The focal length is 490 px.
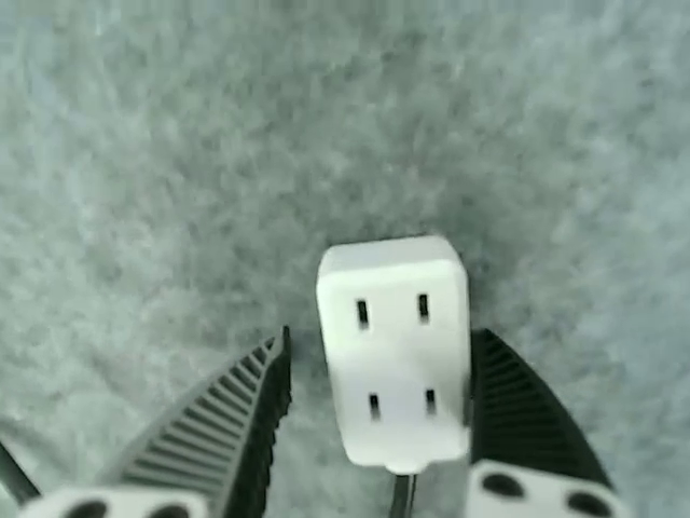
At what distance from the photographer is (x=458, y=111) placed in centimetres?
11.1

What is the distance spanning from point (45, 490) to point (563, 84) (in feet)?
0.57

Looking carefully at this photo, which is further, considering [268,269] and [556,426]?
[268,269]

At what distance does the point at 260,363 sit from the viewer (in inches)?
4.32

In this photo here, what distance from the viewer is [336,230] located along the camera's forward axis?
4.74 inches

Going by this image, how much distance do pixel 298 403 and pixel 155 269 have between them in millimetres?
52

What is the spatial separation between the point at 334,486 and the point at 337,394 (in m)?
0.05

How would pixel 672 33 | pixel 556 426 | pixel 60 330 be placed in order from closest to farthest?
pixel 556 426
pixel 672 33
pixel 60 330

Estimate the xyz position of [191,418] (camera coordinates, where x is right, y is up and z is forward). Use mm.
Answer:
(-26, -30, 90)

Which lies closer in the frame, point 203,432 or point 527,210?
point 203,432

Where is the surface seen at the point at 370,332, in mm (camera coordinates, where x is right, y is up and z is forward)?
(8, -17, 106)

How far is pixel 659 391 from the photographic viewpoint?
13.4 cm

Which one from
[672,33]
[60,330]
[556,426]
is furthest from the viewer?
[60,330]

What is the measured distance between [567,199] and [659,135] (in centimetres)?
2.4

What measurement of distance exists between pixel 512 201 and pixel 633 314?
4.5 centimetres

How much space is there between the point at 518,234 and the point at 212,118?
0.255 ft

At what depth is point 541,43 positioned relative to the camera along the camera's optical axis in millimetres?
107

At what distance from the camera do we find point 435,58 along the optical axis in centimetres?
10.8

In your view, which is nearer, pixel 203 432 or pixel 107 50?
pixel 203 432

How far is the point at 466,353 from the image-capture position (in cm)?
10.8

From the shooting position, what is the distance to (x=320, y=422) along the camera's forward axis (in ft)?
0.45

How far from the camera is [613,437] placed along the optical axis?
0.14 m

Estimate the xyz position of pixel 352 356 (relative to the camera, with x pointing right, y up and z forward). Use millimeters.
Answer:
(4, -22, 107)
